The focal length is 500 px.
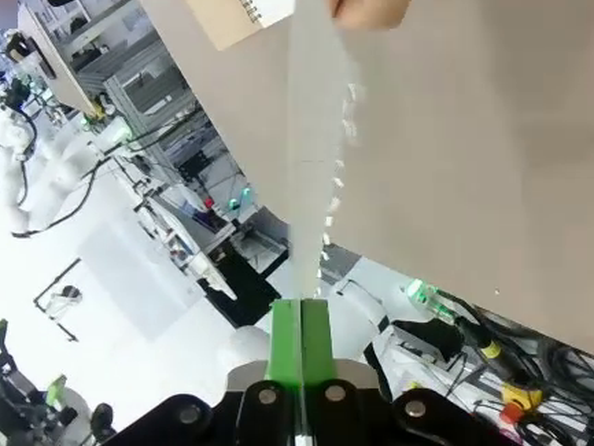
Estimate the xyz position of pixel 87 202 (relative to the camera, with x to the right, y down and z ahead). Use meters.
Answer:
(-1.132, -0.107, 2.538)

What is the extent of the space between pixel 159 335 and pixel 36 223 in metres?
0.873

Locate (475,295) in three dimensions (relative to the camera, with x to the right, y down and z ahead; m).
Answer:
(0.195, 0.081, 0.522)

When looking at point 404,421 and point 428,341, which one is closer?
point 404,421

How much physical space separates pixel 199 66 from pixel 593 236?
0.546 m

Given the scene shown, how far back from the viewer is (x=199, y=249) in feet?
8.044

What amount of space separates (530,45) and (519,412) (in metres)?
0.811

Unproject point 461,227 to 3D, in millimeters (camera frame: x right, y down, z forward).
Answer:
(155, 4, 455)

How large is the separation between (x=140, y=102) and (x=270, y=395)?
7.883ft

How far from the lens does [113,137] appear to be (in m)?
2.316

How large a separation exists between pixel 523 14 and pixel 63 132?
8.219 ft

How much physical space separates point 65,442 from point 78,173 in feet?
6.691

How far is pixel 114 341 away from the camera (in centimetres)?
249.0

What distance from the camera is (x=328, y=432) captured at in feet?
0.306

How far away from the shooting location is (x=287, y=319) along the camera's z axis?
5.35 inches

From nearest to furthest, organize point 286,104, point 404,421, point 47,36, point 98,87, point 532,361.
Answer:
1. point 404,421
2. point 286,104
3. point 532,361
4. point 47,36
5. point 98,87

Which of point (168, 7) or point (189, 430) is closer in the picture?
point (189, 430)

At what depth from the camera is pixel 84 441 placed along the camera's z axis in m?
0.495

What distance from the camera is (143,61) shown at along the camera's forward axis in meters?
2.165

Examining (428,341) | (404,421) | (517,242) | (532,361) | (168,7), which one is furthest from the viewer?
(428,341)

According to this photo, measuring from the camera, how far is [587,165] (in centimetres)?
28.4

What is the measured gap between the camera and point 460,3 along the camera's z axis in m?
0.277

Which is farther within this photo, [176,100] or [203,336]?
[203,336]
